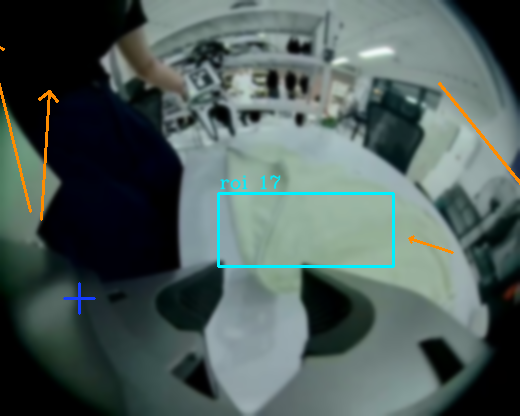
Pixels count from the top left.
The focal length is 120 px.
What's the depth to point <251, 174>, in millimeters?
The camera is 260 mm from point <251, 174>.
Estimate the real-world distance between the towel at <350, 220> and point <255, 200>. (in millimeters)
Best guess: 174 mm.
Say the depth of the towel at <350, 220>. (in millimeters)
Depth: 189 mm.
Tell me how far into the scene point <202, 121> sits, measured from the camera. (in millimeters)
About 257 mm from the camera.
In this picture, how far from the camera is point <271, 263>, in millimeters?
Approximately 150 mm.
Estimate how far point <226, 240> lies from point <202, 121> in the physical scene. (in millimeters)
The distance is about 297 mm.
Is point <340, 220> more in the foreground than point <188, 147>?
Yes.
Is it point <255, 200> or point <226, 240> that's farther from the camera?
Point <255, 200> is the farther one.
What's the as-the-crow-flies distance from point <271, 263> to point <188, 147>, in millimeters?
They're about 1632 mm apart.
